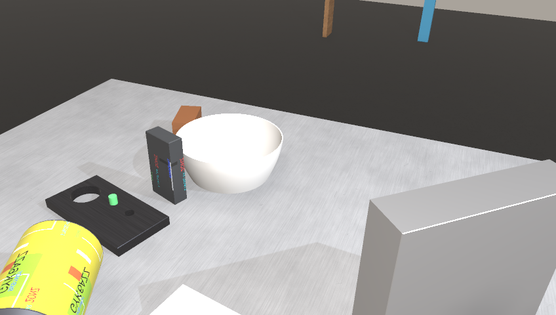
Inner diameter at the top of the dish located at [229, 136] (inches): 5.4in
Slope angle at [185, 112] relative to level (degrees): 0 deg
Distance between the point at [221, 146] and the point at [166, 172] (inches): 5.5in
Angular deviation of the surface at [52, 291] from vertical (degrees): 54 deg
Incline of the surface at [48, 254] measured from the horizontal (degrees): 15 deg
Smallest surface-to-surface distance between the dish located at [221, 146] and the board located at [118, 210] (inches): 2.6in
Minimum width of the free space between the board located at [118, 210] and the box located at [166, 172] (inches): 1.1in
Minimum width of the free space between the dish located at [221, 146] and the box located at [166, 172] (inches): 0.5in
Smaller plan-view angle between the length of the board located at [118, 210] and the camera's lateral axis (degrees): 37 deg
